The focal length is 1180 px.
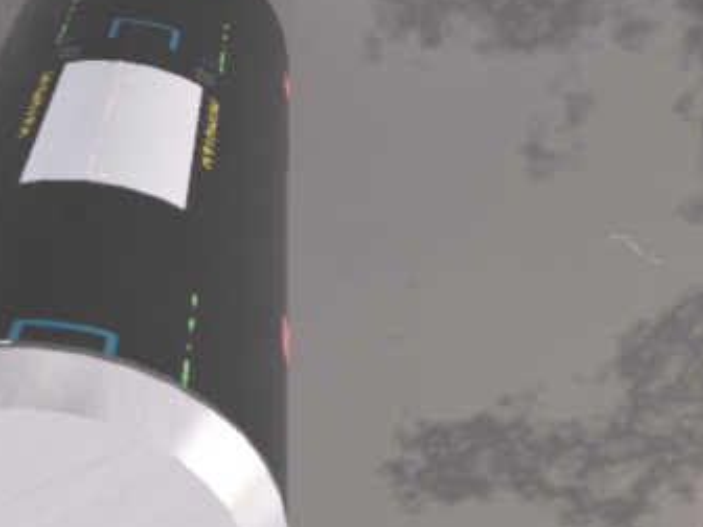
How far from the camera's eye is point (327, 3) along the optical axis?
23.1 cm

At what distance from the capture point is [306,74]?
23.9 cm

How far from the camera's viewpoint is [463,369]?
0.28 metres

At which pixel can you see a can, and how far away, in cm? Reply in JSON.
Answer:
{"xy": [72, 344], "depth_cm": 11.4}

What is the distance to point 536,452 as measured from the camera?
29.9cm

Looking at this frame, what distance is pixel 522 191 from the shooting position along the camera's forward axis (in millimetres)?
256
